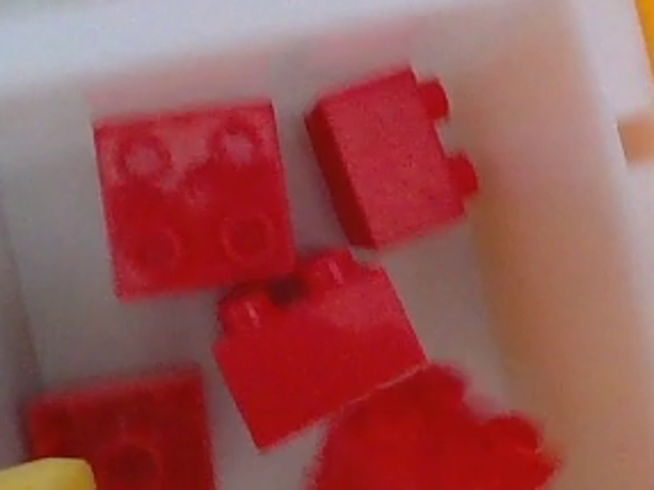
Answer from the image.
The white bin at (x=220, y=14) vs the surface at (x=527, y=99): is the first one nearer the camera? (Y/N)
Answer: Y
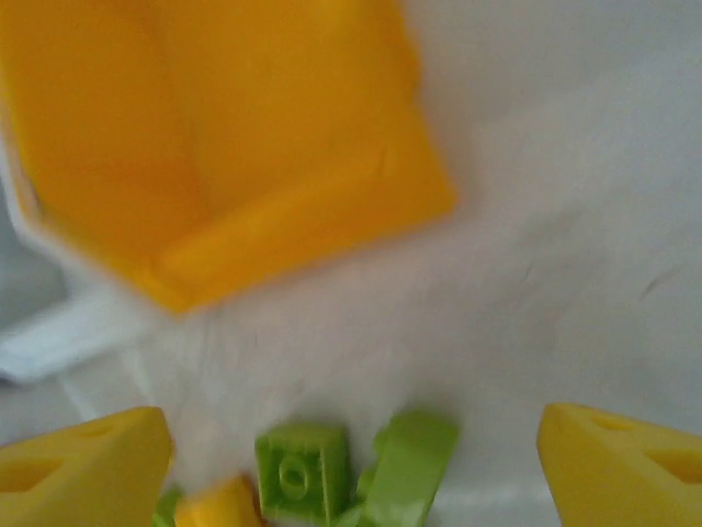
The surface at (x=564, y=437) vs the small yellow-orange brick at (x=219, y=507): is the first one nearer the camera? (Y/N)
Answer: Y
